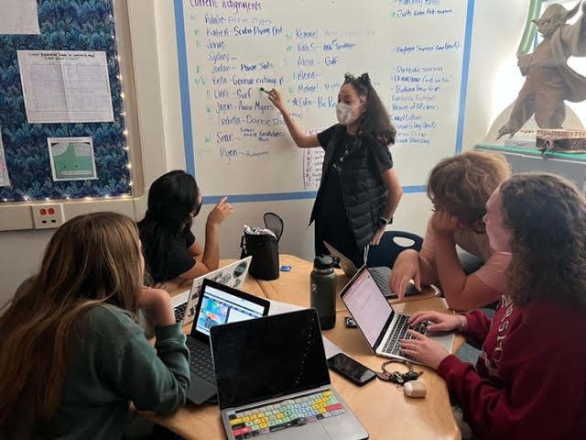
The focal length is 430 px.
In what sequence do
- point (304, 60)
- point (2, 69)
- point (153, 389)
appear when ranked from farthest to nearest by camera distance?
1. point (304, 60)
2. point (2, 69)
3. point (153, 389)

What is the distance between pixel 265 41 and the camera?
8.00ft

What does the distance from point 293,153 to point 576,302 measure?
6.27 ft

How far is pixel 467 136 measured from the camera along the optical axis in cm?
293

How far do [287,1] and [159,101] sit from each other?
0.91 metres

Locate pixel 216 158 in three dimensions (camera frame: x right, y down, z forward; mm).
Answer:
(-447, -361, 2516)

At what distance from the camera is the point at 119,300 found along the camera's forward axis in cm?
100

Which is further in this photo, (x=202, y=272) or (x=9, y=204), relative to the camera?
(x=9, y=204)

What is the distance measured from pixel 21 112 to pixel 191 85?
0.86 meters

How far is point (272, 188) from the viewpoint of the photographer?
2648 millimetres

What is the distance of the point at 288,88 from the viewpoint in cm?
254

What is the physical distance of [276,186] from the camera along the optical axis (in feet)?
8.71

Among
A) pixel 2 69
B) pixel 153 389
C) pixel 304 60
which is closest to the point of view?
pixel 153 389

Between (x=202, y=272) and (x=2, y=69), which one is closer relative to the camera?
(x=202, y=272)

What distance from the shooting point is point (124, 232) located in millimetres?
1025

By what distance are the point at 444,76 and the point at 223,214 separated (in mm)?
1768

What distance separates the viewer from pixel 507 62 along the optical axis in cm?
285

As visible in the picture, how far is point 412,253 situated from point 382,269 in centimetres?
25

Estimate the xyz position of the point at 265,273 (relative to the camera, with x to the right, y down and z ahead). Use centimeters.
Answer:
(-11, 22, 175)

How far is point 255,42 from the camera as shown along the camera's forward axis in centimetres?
243

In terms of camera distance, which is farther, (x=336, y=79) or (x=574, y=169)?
(x=336, y=79)

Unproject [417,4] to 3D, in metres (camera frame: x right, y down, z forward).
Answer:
(0.75, -1.30, 2.60)

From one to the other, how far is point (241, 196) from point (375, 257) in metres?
0.88
